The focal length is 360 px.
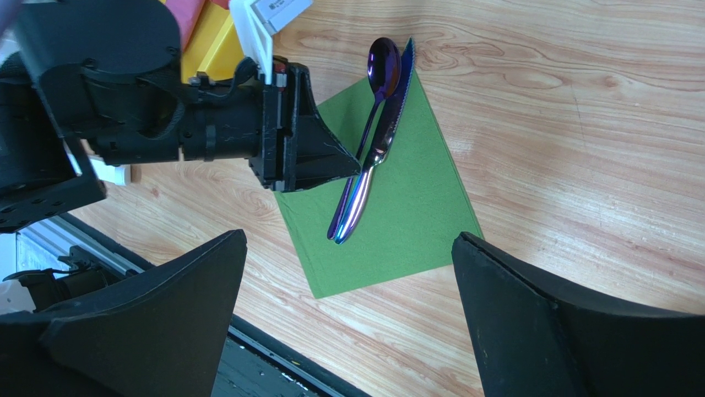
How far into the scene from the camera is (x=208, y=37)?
0.433 metres

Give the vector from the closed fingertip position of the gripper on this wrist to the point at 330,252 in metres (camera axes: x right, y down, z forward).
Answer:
(-0.019, 0.045, 0.249)

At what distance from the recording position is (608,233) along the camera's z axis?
28.0 cm

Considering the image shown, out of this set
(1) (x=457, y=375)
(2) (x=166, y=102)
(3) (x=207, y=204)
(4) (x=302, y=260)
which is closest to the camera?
(2) (x=166, y=102)

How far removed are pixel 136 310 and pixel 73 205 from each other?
195mm

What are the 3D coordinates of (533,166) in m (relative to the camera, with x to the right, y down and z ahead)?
(0.156, -0.026, 0.297)

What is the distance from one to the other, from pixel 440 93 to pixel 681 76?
0.551 feet

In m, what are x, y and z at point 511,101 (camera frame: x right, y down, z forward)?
(0.138, -0.080, 0.297)

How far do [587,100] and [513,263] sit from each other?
23.9cm

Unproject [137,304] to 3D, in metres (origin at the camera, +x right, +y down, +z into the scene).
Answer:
(-0.046, 0.024, 0.078)

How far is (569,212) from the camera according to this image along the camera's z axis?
29.0 cm

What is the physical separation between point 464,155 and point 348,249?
155 millimetres

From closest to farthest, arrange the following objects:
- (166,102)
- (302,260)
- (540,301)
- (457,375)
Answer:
(540,301) < (166,102) < (457,375) < (302,260)

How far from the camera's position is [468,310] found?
0.128 m

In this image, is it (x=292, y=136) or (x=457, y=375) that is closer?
(x=292, y=136)

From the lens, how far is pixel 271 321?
1.493 ft

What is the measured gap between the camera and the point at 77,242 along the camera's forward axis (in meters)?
0.635

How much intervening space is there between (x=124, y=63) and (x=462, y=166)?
26.4 cm

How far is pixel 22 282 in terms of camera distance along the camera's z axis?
472 mm

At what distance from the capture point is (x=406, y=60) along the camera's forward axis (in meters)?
0.329

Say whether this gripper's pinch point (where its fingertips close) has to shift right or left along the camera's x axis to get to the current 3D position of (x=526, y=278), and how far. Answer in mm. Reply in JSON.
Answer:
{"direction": "right", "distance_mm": 47}

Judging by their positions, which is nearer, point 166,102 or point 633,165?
point 166,102

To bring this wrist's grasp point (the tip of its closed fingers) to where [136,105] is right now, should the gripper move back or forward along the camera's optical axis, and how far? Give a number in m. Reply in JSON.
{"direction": "forward", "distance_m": 0.042}

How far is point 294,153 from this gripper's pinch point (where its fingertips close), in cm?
14.3

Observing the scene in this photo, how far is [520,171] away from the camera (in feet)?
0.991

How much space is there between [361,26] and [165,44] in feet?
0.718

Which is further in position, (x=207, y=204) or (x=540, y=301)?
(x=207, y=204)
